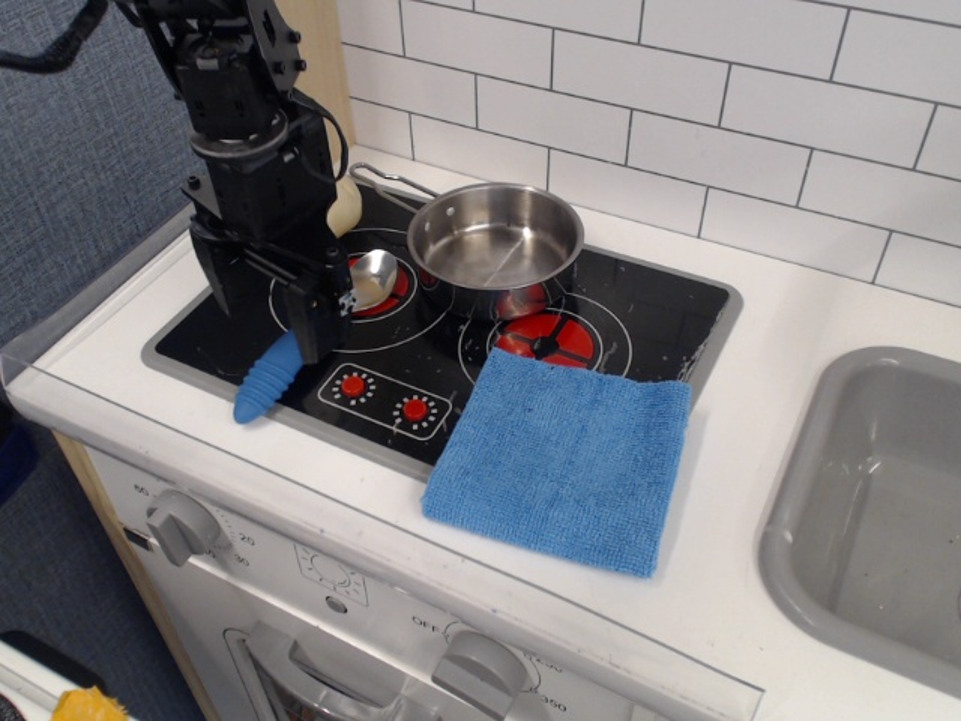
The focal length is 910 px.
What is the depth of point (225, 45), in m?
0.343
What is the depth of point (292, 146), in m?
0.375
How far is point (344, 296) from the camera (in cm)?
38.5
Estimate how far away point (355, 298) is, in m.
0.391
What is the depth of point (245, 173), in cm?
36.3
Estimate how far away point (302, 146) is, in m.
0.379
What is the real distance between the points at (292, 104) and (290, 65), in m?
0.023
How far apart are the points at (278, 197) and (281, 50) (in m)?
0.060
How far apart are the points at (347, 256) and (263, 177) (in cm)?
4.6
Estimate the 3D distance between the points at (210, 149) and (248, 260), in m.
0.073
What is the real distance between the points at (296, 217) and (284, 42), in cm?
7.3
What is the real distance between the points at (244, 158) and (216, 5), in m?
0.067
